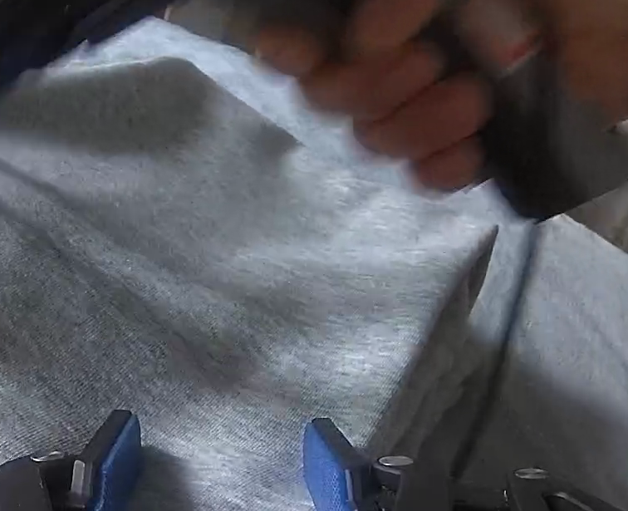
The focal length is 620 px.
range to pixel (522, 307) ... 41 centimeters
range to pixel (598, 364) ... 38 centimeters
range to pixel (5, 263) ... 17 centimeters
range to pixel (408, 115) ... 17 centimeters
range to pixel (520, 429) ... 29 centimeters
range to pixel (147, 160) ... 24 centimeters
